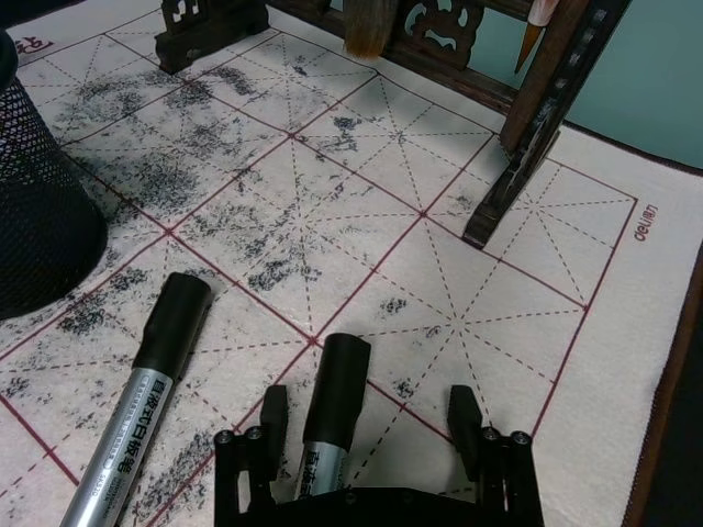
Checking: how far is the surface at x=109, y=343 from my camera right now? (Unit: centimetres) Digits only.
19.2
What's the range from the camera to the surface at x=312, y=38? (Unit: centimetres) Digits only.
35.2
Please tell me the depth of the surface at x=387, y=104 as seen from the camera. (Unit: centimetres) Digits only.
30.6
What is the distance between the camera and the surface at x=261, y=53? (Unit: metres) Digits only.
0.336
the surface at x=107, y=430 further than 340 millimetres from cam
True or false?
false
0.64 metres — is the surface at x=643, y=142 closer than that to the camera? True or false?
true
